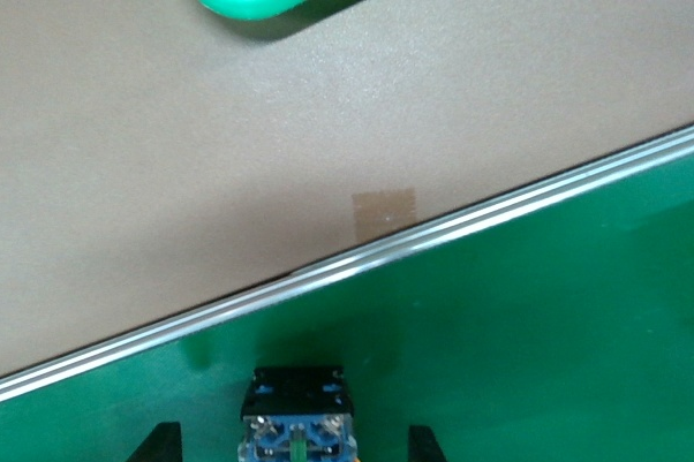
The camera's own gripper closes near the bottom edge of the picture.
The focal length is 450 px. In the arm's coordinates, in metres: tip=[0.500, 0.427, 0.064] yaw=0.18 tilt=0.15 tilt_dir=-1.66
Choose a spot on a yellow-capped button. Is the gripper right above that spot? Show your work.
Yellow-capped button: pixel (299, 453)
Where the gripper would land: (298, 440)
Error right in the picture ≈ 0.004 m
Error up in the picture ≈ 0.016 m, ignoring height (the point only appears below the landing spot because of the viewpoint)
Picture right, in the arm's axes = (cos(yaw), sin(yaw)) = (cos(0.18), sin(0.18)) = (0.984, 0.179)
Picture up, in the arm's axes = (-sin(yaw), cos(yaw)) = (-0.179, 0.984)
Move = error right × picture right + error up × picture up = 0.004 × (0.984, 0.179) + 0.016 × (-0.179, 0.984) = (0.001, 0.016) m
Target = tip + move = (0.500, 0.427) + (0.001, 0.016) = (0.501, 0.443) m
Distance to move = √(0.001² + 0.016²) = 0.016 m
Lined up (within 0.02 m)? 0.016 < 0.02, so yes
